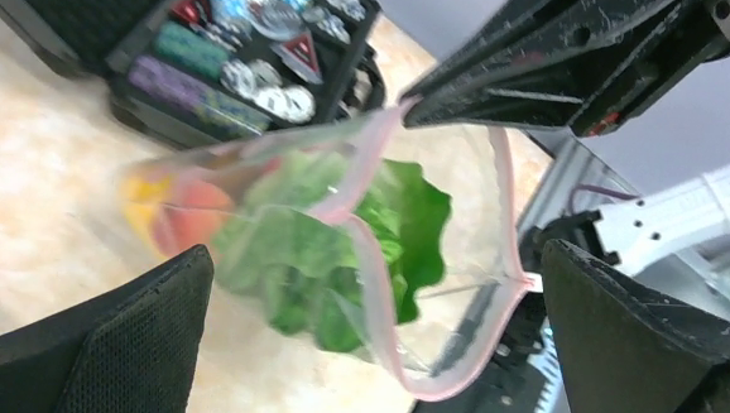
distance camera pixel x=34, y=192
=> 0.496 meters, roughly.
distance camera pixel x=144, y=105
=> 0.523 meters, roughly.
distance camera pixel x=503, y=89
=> 0.226 meters, roughly.
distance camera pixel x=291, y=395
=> 0.501 meters, roughly.
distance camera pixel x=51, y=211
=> 0.494 meters, roughly.
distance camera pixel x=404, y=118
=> 0.235 meters, roughly.
